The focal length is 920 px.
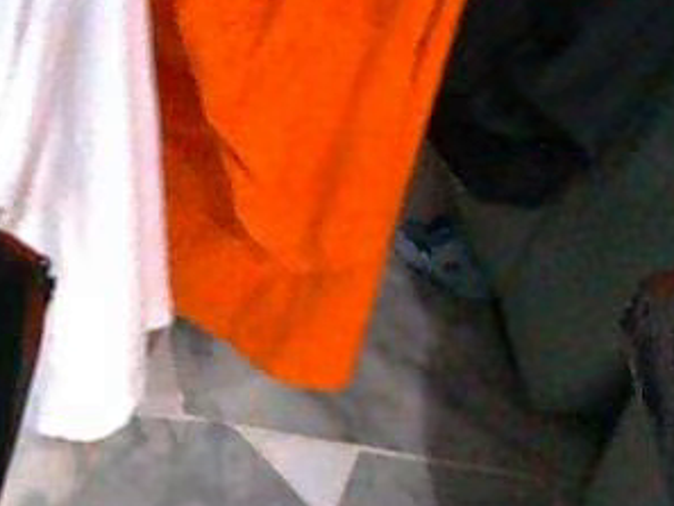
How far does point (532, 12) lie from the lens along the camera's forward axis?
22.48 inches

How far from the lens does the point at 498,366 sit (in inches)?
41.44

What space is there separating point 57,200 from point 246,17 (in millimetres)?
177

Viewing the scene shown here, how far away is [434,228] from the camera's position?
45.96 inches

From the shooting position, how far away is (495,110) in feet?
2.09

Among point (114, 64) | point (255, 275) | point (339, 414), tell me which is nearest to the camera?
point (114, 64)

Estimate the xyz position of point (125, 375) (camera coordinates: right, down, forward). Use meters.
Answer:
(-0.155, 0.090, 0.665)

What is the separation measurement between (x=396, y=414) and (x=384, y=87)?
0.51 m

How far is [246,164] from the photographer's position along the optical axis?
1.995 feet

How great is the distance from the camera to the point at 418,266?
1.14 m

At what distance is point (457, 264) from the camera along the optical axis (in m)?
1.13

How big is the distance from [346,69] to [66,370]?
312 mm

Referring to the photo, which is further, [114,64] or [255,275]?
[255,275]

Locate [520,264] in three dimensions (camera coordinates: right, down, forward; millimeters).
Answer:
(196, 12, 1019)

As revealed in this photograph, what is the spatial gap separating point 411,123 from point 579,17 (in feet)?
0.37

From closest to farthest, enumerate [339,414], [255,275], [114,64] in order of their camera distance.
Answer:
1. [114,64]
2. [255,275]
3. [339,414]

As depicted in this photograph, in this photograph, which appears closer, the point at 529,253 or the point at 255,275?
the point at 255,275

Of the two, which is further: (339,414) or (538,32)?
(339,414)

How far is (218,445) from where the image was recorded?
909mm

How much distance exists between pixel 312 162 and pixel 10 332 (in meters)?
0.52

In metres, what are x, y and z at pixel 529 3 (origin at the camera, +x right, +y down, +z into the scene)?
(0.115, -0.151, 0.569)

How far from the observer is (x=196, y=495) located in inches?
34.11

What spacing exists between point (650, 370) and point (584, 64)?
489 millimetres
